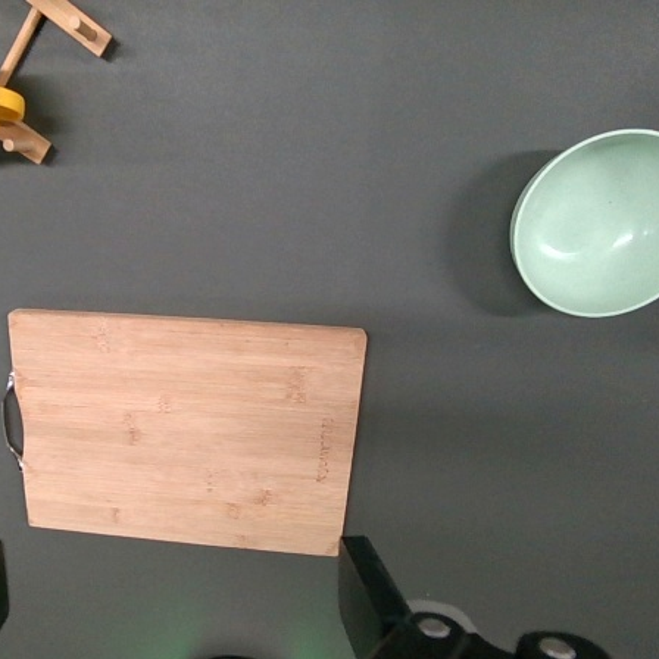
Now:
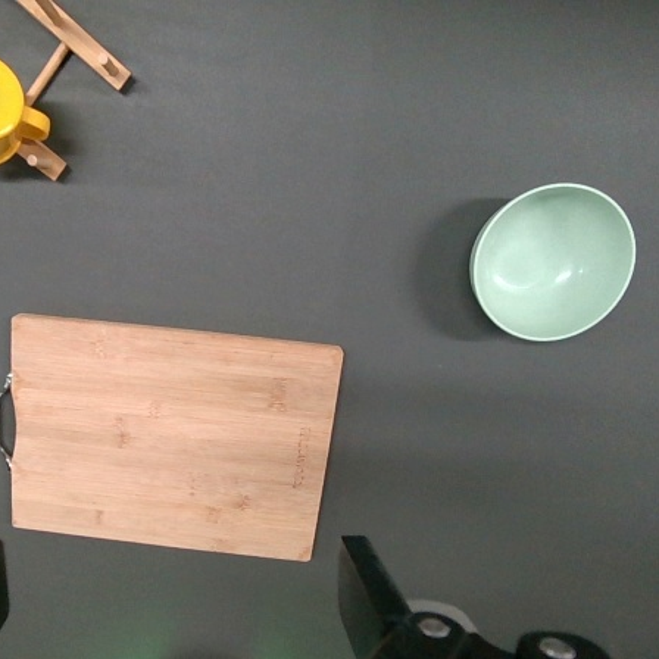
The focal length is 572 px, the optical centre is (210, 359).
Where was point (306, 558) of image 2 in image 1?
[334, 553]
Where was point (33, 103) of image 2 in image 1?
[8, 79]
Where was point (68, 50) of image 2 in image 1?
[40, 15]
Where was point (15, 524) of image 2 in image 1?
[32, 523]
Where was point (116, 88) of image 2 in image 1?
[97, 55]
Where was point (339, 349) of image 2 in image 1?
[361, 332]
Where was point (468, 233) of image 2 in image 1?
[509, 193]
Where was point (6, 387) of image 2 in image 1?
[10, 386]
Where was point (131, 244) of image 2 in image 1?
[128, 229]
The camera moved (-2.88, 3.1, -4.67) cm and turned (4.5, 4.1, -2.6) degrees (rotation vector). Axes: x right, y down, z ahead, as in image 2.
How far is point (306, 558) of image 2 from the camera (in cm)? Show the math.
Same point in image 1: (334, 553)
Lens distortion: small
With the camera's turn undone = (334, 553) rotated by (-4.5, -4.1, 2.6) degrees = (285, 606)
Disparity in y = 606 − 558 = 48 px
Pixels from centre = 606 − 359 = 247 px
Depth = (focal length × move down − pixels from centre × move ahead) / disparity = (572 × 3.1 − 247 × (-4.67)) / 48 = (1773.2 − (-1153.49)) / 48 = 2926.69 / 48 = 61.0 cm
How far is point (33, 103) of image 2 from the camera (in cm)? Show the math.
Same point in image 1: (8, 79)
Lens distortion: small
With the camera's turn undone = (8, 79) rotated by (-4.5, -4.1, 2.6) degrees = (-19, 117)
Disparity in x = -19 − 33 = -52 px
Pixels from centre = -19 − 210 = -229 px
Depth = (focal length × move right − pixels from centre × move ahead) / disparity = (572 × (-2.88) − (-229) × (-4.67)) / (-52) = (-1647.36 − 1069.43) / (-52) = -2716.79 / (-52) = 52.2 cm
